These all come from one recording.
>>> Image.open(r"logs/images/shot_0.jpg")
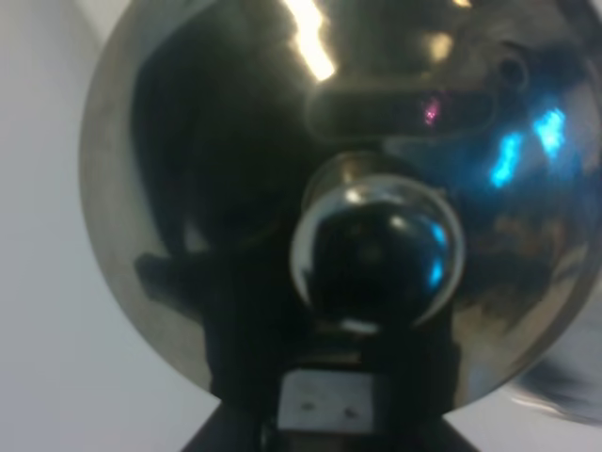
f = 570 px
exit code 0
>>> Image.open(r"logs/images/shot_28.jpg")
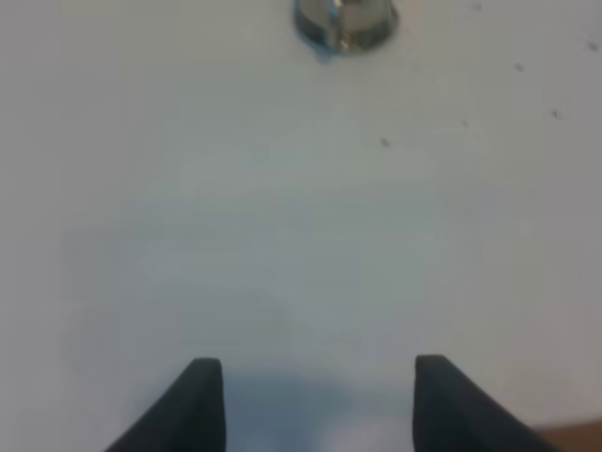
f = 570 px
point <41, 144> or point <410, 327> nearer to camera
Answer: point <410, 327>
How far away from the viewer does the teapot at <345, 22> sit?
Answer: ~0.496 m
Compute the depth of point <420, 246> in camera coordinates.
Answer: ~0.419 m
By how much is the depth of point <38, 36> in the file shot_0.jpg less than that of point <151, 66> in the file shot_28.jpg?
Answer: 0.172 m
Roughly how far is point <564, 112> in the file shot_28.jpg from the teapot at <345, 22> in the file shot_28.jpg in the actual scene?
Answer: ~0.199 m
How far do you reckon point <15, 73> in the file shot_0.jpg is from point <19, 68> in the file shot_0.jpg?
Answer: ~0.004 m
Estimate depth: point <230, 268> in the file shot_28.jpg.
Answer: ~0.408 m
